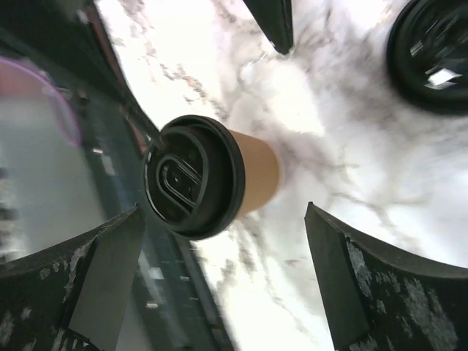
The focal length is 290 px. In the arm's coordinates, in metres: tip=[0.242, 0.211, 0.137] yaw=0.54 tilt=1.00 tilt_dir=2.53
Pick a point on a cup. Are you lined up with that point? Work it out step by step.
Cup: pixel (213, 175)
Going straight down, the gripper lands at: (303, 198)
Gap right in the image ≈ -0.019 m
Gap up in the image ≈ 0.021 m
Image right, in the arm's axes = (cos(yaw), sin(yaw)) = (cos(0.54), sin(0.54)) = (0.858, 0.514)
Image up, in the arm's axes = (-sin(yaw), cos(yaw)) = (-0.514, 0.858)
Move = gap right × image right + gap up × image up = -0.019 × (0.858, 0.514) + 0.021 × (-0.514, 0.858) = (-0.027, 0.008) m
New position = tip + move = (0.242, 0.211) + (-0.027, 0.008) = (0.215, 0.219) m
Distance to move = √((-0.027)² + 0.008²) = 0.028 m
Lined up (within 0.02 m)? 0.028 ≥ 0.02, so no
